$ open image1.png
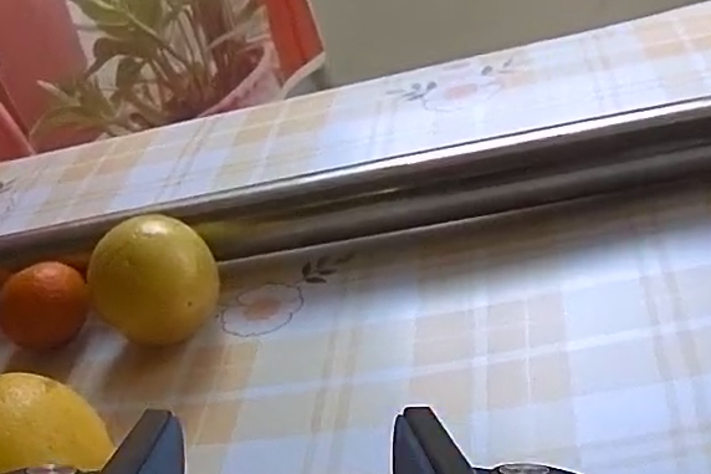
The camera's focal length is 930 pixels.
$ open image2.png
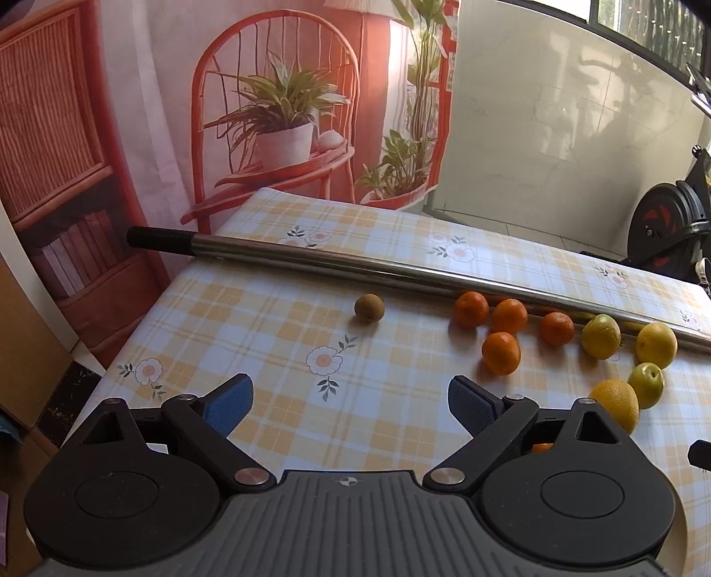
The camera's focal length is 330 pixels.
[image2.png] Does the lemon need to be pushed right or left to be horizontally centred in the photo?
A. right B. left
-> B
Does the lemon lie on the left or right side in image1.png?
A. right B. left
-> B
